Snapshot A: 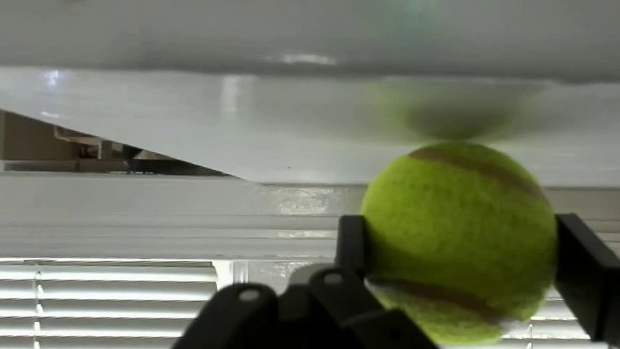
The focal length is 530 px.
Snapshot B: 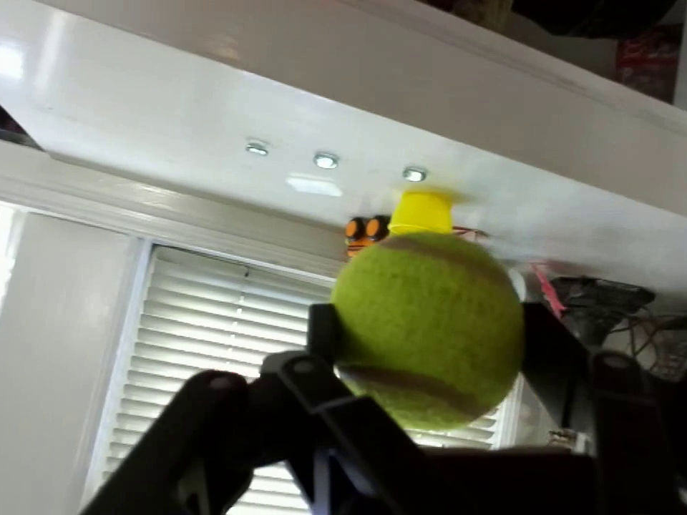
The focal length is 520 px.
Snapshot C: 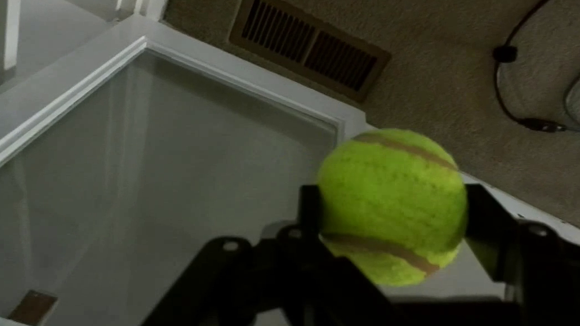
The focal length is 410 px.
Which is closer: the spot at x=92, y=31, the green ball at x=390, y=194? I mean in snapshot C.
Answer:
The green ball at x=390, y=194 is closer.
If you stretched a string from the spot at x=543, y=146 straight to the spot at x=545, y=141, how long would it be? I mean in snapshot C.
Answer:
About 1.3 cm, straight-line.
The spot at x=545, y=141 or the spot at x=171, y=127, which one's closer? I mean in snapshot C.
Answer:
That's the spot at x=171, y=127.
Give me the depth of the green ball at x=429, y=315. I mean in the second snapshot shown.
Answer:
About 13.9 cm.
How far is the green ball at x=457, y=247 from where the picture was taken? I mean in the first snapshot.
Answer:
The green ball at x=457, y=247 sits about 13.3 cm away.
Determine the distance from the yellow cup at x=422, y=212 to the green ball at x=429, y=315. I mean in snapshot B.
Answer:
~34.7 cm
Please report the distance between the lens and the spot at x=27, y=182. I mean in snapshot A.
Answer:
Its depth is about 54.6 cm.
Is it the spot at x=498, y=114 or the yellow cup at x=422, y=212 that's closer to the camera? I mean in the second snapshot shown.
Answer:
Pretty sure it's the spot at x=498, y=114.
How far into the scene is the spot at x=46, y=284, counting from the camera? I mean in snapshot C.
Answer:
Looks like 38.7 cm.
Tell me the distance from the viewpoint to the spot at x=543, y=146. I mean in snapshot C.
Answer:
Approximately 90.9 cm.
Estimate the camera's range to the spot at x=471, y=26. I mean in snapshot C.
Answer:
Maybe 79.6 cm.
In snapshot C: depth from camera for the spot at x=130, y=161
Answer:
Maybe 55.9 cm.
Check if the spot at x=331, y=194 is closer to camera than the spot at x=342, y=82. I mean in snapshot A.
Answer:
No.
